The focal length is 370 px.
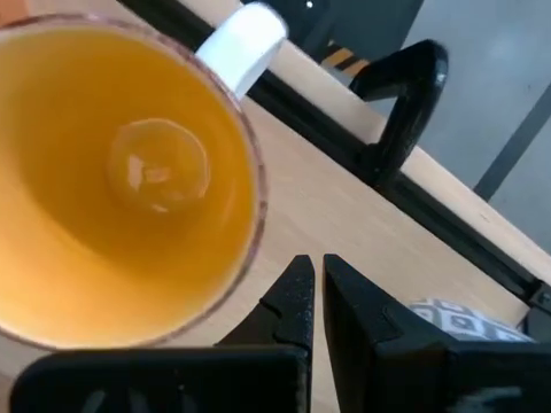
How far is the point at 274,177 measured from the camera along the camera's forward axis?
0.657 ft

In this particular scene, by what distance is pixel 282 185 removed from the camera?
20.2cm

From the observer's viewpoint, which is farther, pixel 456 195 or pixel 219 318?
pixel 456 195

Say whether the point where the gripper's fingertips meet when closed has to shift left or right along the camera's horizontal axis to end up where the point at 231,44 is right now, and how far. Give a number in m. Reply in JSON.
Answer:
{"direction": "left", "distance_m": 0.026}

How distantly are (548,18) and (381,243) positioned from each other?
1.31 metres

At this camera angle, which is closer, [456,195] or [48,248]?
[48,248]

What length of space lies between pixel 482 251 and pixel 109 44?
0.25 meters

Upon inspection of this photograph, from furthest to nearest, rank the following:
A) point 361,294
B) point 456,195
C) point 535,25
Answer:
point 535,25 → point 456,195 → point 361,294

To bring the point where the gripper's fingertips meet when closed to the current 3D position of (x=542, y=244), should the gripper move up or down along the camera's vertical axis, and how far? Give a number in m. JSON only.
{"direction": "down", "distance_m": 0.111}

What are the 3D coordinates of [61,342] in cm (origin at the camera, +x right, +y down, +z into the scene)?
(-5.5, 3.5, 9.6)

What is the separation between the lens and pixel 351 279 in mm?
87

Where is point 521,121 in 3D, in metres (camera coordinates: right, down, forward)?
(0.770, -0.267, 1.137)

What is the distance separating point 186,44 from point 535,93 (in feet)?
4.24

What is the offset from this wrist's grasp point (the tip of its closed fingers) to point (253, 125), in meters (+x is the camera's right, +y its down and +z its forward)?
(-0.025, -0.061, 0.086)

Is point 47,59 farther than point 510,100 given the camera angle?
No

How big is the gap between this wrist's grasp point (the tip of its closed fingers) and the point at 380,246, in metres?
0.12

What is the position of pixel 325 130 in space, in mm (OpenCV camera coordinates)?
(30, -46, 222)

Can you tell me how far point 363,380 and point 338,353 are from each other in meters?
0.02

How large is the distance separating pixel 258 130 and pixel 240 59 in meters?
0.08

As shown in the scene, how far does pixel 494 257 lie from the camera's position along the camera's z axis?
25.5cm

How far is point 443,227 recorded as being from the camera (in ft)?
0.80

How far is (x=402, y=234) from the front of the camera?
0.712 feet

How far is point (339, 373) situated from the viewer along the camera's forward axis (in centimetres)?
8.4

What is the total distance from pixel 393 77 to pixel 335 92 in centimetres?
4.2

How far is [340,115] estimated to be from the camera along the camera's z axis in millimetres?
230

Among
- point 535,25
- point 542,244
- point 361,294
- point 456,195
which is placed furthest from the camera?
point 542,244

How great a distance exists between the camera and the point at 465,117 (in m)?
1.11
